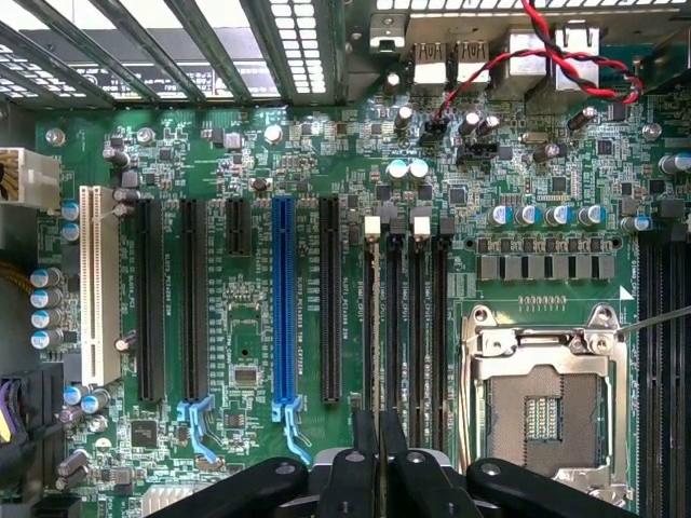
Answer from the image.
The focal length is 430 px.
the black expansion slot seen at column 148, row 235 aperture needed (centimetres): 1.2
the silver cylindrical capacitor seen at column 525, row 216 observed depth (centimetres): 18.6
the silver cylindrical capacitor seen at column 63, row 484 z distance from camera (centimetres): 18.7
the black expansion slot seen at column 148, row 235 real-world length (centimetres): 9.0
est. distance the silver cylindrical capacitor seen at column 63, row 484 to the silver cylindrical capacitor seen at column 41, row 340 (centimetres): 6.5
